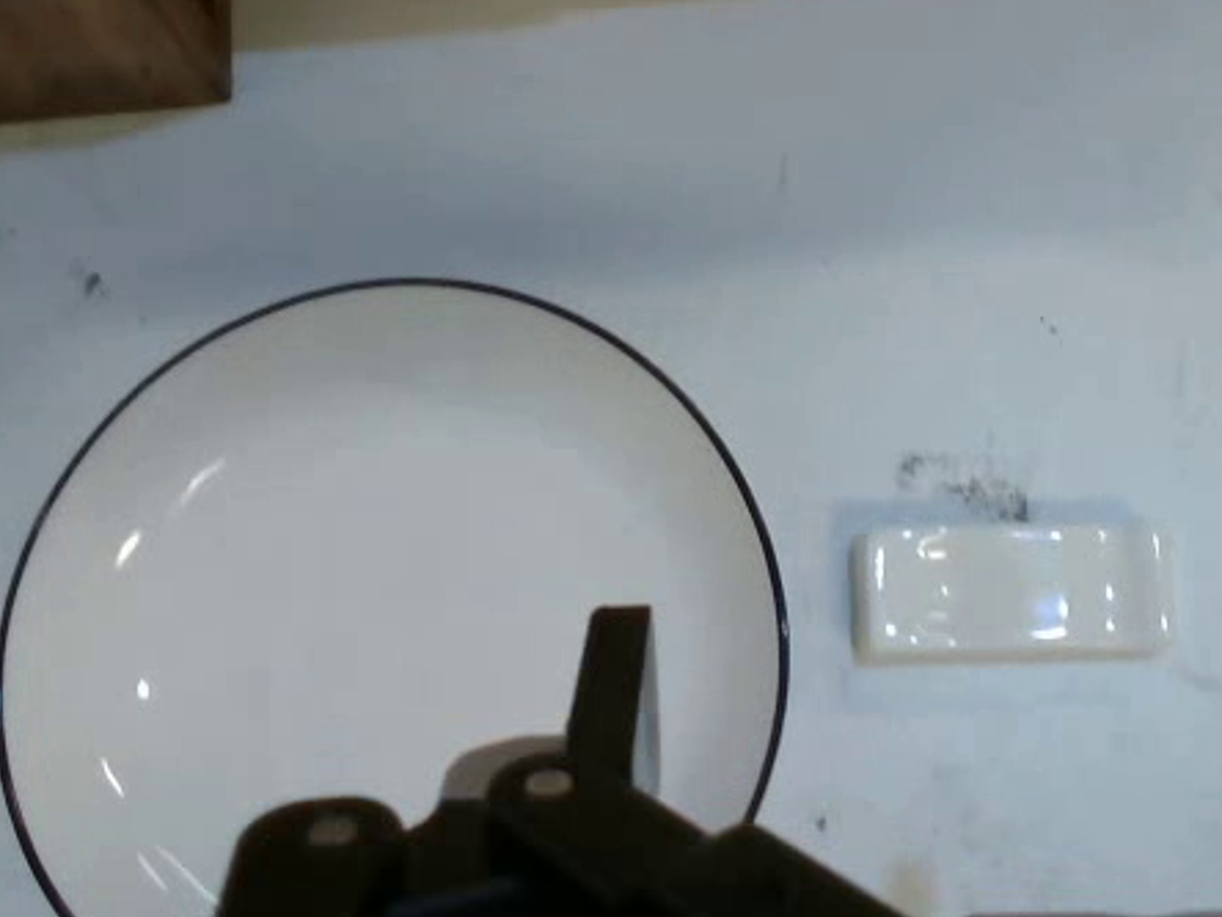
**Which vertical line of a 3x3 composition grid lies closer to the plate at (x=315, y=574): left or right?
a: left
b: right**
a: left

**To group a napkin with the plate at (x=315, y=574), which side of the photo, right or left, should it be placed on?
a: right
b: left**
b: left

